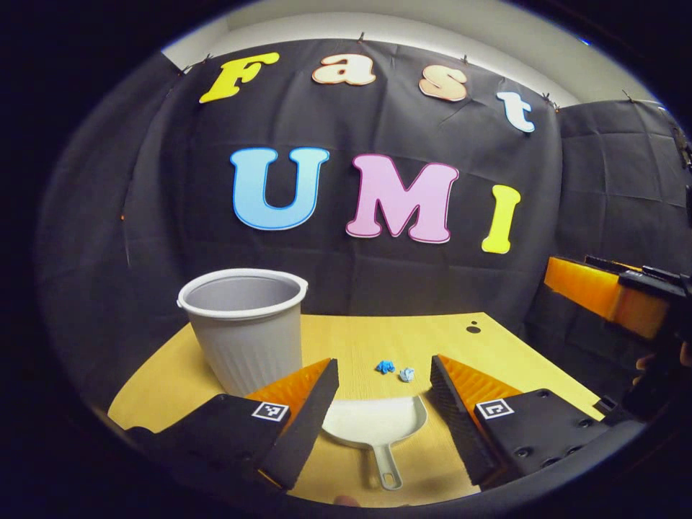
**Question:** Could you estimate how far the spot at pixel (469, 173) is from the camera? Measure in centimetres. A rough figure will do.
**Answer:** 59 centimetres.

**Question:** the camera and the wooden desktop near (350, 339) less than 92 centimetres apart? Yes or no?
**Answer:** Yes.

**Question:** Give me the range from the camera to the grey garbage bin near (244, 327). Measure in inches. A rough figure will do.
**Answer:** 11 inches.

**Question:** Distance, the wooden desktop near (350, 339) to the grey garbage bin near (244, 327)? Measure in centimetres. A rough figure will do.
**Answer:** 39 centimetres.

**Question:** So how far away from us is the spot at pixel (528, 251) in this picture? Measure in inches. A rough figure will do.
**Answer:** 27 inches.

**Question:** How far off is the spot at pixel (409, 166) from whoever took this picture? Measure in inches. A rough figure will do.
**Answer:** 23 inches.

